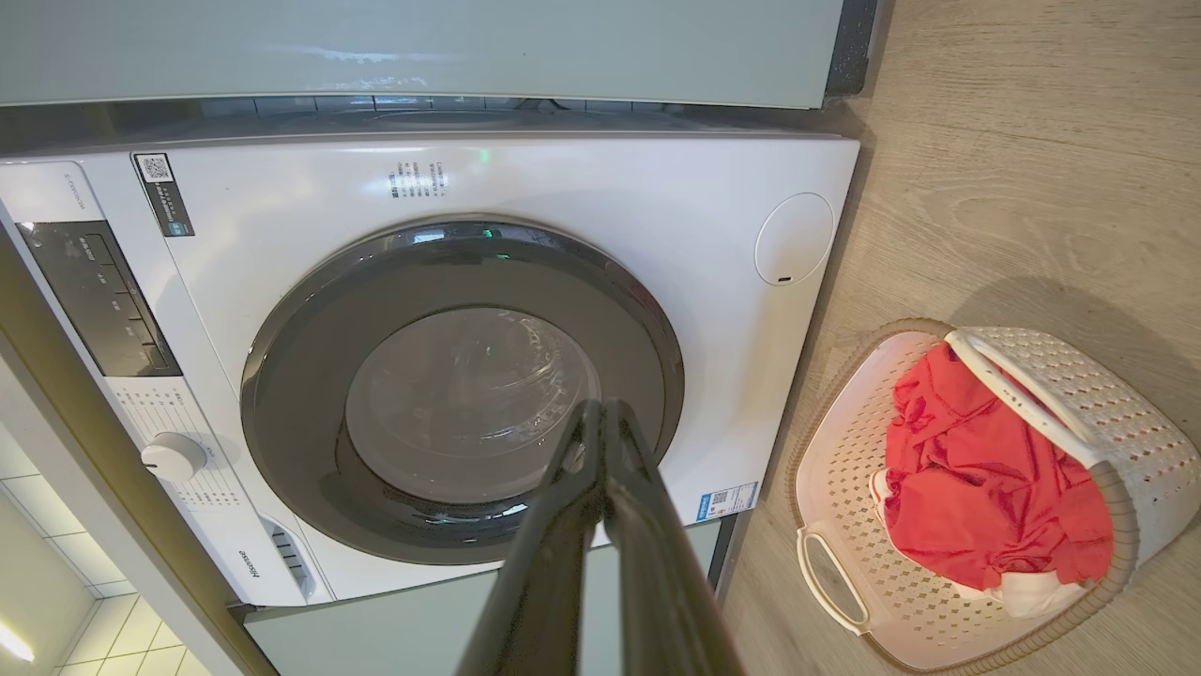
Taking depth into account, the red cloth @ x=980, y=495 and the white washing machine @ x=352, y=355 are 0.579 meters apart.
